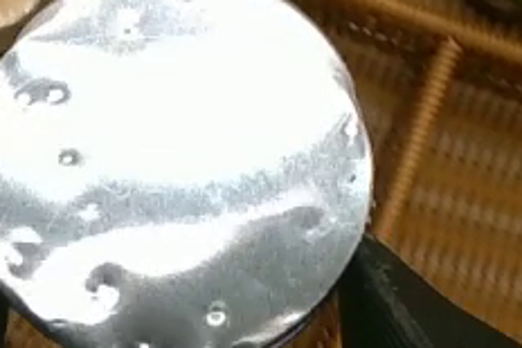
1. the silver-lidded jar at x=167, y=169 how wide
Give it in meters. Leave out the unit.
0.056
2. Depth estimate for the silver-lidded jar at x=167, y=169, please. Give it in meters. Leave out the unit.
0.126
